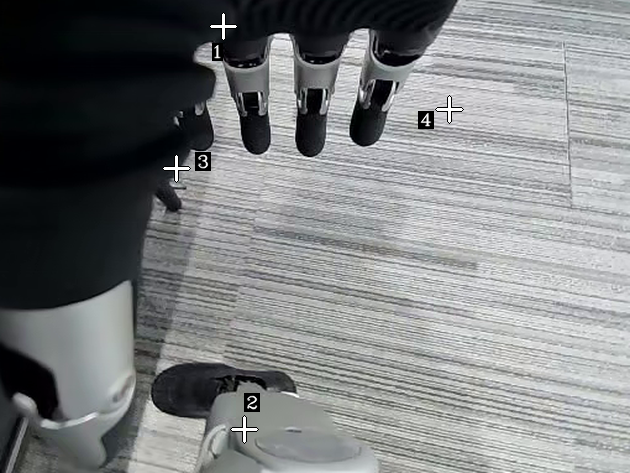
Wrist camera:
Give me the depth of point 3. The z-distance from the camera to point 3 is 7.4 centimetres.
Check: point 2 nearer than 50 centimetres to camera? yes
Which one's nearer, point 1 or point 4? Between point 1 and point 4, the one more in the foreground is point 1.
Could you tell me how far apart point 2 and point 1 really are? The direct distance between point 2 and point 1 works out to 20.0 centimetres.
